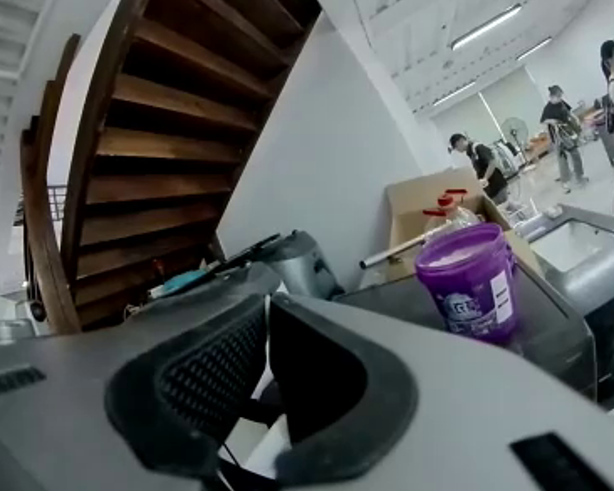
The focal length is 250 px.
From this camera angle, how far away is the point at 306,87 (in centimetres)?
162.4

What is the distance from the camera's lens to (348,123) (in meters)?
1.64

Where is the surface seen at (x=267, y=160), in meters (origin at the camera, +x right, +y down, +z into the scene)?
(-0.300, -0.657, 1.869)

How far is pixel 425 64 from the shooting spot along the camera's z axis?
315.1 cm

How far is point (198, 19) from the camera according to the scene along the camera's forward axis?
81.5cm

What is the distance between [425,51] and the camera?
2.88 m

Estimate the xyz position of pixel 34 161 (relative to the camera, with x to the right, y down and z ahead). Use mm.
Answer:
(-1645, -388, 961)

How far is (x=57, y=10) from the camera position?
1.421 feet

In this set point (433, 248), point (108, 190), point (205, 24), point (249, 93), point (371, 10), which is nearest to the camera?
point (433, 248)

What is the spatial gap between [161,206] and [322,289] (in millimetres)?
1223

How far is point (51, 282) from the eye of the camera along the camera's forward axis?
1.07 m

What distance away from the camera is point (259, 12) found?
1067 millimetres

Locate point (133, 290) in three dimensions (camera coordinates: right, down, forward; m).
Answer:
(-1.316, 0.422, 1.749)

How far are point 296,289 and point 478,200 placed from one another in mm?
1164

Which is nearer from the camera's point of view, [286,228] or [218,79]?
[218,79]

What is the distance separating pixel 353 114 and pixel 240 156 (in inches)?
36.70

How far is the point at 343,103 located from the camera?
63.09 inches

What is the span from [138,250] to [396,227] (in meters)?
1.72

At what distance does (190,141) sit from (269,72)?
2.605ft

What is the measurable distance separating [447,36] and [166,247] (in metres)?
4.29

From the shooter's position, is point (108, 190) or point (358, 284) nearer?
point (108, 190)

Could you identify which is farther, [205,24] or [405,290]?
[205,24]

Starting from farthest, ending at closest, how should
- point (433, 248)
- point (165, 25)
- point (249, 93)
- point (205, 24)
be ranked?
point (249, 93), point (205, 24), point (165, 25), point (433, 248)
